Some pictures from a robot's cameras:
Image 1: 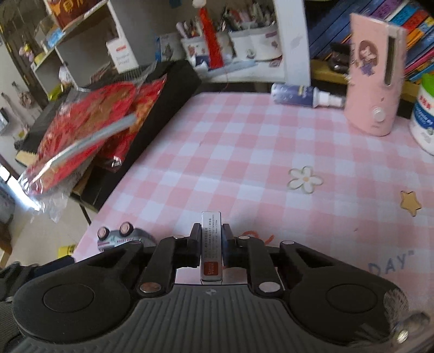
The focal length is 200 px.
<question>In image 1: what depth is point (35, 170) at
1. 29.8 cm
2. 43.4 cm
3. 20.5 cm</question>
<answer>1</answer>
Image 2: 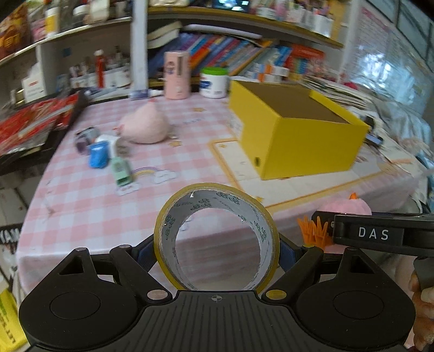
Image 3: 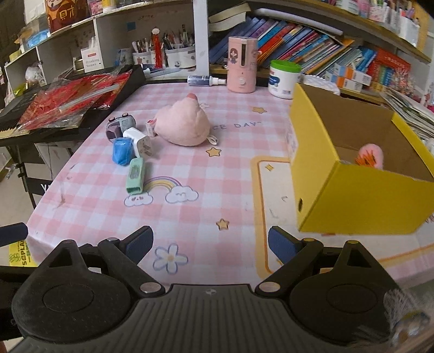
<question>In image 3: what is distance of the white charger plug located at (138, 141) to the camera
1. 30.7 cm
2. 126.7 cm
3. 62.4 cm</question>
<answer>1</answer>
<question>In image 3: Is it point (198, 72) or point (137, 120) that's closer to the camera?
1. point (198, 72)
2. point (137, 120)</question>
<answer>2</answer>
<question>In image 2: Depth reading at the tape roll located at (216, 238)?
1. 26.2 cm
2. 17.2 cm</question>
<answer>1</answer>
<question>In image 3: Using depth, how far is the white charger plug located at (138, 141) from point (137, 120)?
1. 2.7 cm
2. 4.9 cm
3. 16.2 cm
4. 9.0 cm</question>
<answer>3</answer>
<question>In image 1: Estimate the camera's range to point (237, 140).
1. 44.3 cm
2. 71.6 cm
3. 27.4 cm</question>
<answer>3</answer>
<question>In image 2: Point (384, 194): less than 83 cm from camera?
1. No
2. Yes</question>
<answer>2</answer>
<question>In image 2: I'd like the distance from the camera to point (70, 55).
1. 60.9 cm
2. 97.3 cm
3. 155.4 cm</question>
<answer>1</answer>
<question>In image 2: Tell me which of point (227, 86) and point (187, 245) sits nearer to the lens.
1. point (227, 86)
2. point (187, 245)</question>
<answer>2</answer>
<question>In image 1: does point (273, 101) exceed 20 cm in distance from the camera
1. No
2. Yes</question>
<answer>2</answer>
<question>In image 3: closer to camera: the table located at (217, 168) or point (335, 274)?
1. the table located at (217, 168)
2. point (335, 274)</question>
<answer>2</answer>
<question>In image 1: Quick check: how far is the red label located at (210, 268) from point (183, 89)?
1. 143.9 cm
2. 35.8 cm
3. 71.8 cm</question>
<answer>2</answer>
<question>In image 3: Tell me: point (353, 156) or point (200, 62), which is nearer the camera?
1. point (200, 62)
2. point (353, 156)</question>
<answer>2</answer>
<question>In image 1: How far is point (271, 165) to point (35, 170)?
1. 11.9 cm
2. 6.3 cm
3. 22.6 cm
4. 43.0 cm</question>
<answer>4</answer>
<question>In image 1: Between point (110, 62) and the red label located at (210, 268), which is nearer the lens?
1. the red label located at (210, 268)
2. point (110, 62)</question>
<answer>1</answer>
